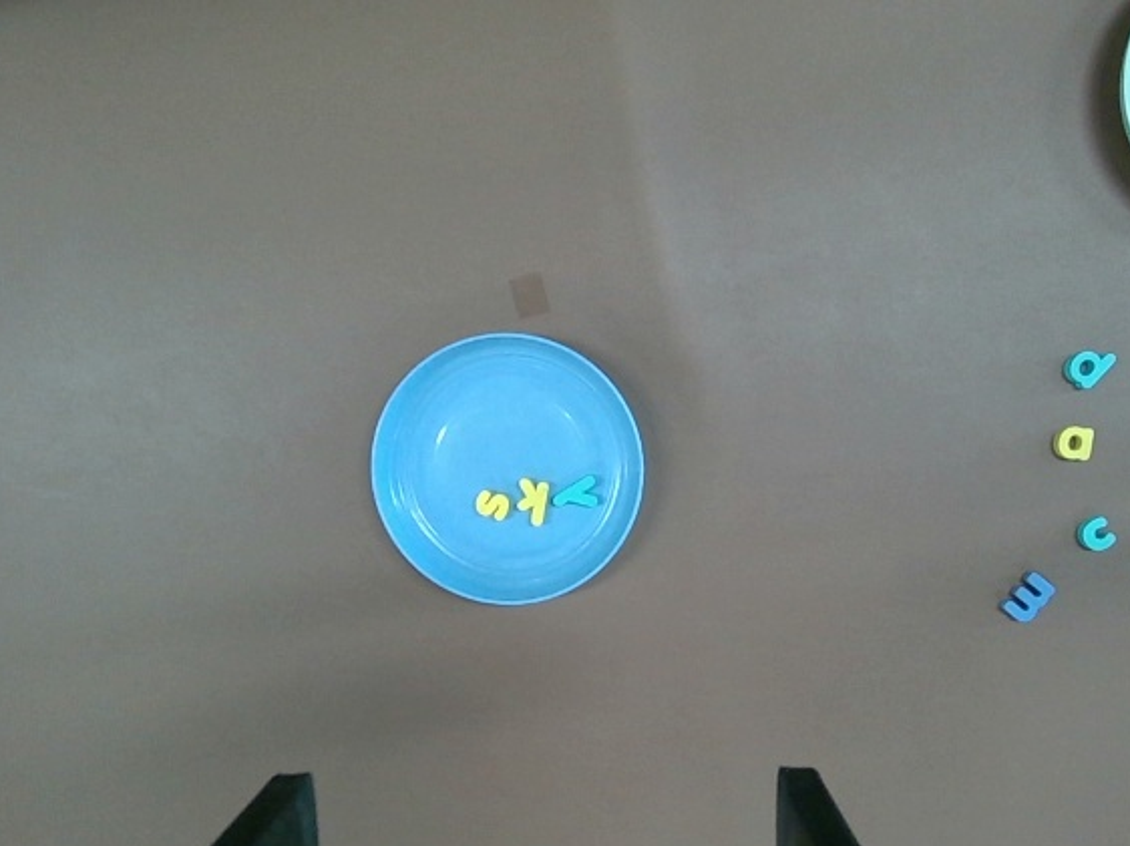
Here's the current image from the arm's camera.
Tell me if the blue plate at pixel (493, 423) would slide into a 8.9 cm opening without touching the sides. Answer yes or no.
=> no
